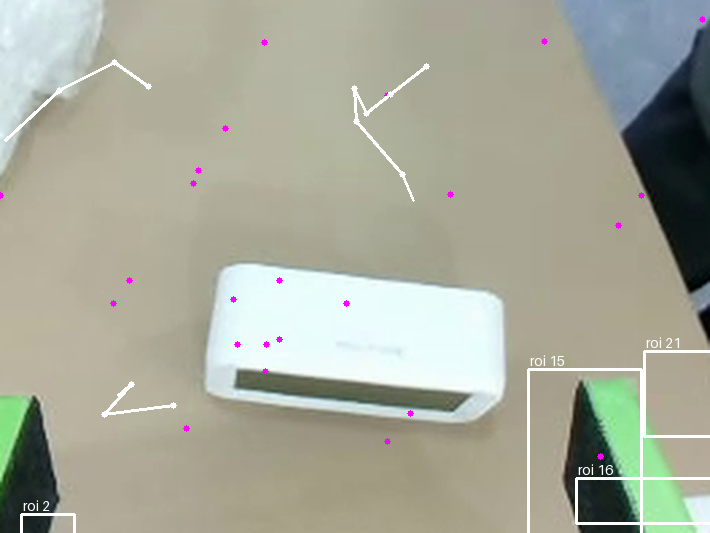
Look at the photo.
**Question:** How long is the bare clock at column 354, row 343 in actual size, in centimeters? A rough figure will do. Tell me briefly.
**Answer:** A ruler laid along the bare clock at column 354, row 343 would read about 13 centimeters.

